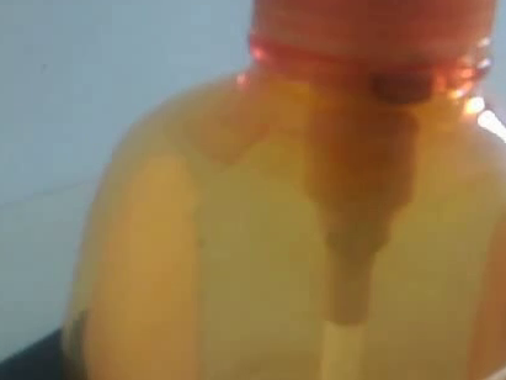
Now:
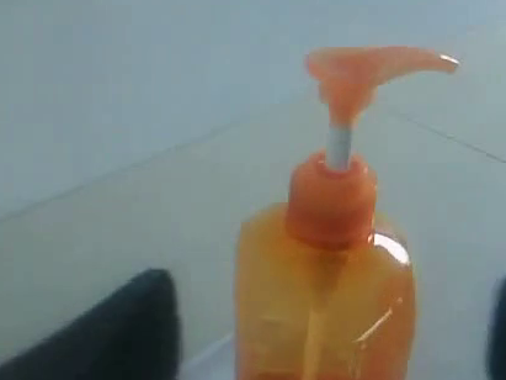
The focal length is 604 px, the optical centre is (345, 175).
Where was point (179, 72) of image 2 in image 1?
[178, 52]
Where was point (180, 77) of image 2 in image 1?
[179, 59]
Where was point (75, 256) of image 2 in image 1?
[8, 281]
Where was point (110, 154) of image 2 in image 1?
[81, 154]
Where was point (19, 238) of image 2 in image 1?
out of view
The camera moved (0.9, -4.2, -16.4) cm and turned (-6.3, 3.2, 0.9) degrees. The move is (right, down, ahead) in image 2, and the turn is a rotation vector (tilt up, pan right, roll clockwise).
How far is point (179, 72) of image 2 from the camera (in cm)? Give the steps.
In image 1: (178, 52)
Lens distortion: small
With the camera's turn undone = (178, 52) rotated by (6.3, -3.2, -0.9) degrees = (133, -19)
Disparity in y = -19 - 72 = -91 px
Pixels from centre = -19 - 175 = -194 px
Depth = (focal length · move down - pixels from centre · move ahead) / disparity = (604 · (-4.2) - (-194) · (-16.4)) / (-91) = (-2536.8 - 3181.6) / (-91) = -5718.4 / (-91) = 62.8 cm
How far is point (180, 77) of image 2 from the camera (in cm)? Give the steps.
In image 1: (179, 59)
Lens distortion: small
With the camera's turn undone = (179, 59) rotated by (6.3, -3.2, -0.9) degrees = (134, -11)
Disparity in y = -11 - 77 = -88 px
Pixels from centre = -11 - 175 = -186 px
Depth = (focal length · move down - pixels from centre · move ahead) / disparity = (604 · (-4.2) - (-186) · (-16.4)) / (-88) = (-2536.8 - 3050.4) / (-88) = -5587.2 / (-88) = 63.5 cm
